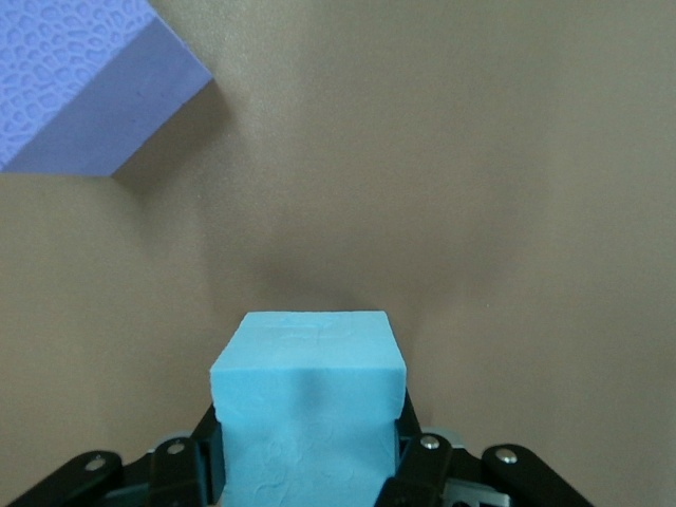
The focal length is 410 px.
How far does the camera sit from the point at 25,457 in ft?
0.606

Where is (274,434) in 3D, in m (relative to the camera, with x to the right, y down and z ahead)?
(-0.021, 0.057, 0.130)

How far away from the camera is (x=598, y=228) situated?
0.589 ft

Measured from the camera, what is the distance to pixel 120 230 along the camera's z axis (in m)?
0.171

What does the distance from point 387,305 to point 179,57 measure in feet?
0.408

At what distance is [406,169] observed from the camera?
171 mm

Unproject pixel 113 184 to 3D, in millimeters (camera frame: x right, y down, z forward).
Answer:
(-94, -29, 167)

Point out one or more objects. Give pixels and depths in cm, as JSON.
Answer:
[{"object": "light blue block", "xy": [310, 408], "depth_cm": 12.9}]

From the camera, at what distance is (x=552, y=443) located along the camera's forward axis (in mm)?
198

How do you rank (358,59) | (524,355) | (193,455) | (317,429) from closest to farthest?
(193,455) < (317,429) < (358,59) < (524,355)

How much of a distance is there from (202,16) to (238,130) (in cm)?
4.5

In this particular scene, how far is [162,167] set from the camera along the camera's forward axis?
0.167 metres

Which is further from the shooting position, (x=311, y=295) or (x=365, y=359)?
(x=311, y=295)

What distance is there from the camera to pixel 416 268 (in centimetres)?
17.9

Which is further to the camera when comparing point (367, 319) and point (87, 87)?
point (367, 319)

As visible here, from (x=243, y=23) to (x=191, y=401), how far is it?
162 millimetres

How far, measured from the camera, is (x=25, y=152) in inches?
4.45
